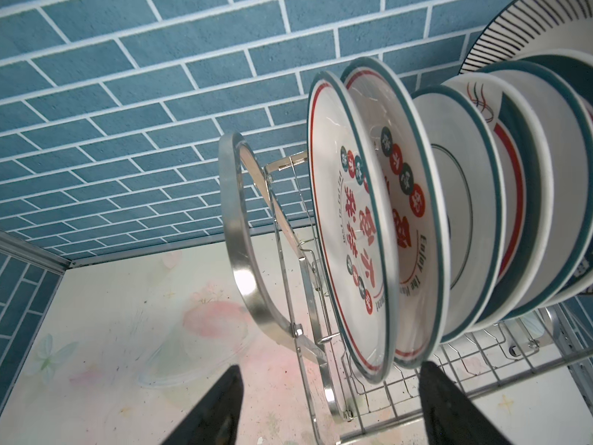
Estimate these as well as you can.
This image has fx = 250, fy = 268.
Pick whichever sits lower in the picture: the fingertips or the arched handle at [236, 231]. The fingertips are lower in the picture.
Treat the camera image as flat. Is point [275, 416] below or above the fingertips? Point [275, 416] appears below the fingertips in the camera image.
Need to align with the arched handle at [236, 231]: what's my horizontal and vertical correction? Shift it 2.2 inches left and 0.8 inches up.
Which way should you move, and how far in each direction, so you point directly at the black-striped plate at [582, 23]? 6.3 inches right and 5.0 inches up, roughly.
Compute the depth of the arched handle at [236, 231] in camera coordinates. That's 5.9 inches.
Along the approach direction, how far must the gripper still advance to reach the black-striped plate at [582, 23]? Roughly 5.3 inches ahead of the tips.
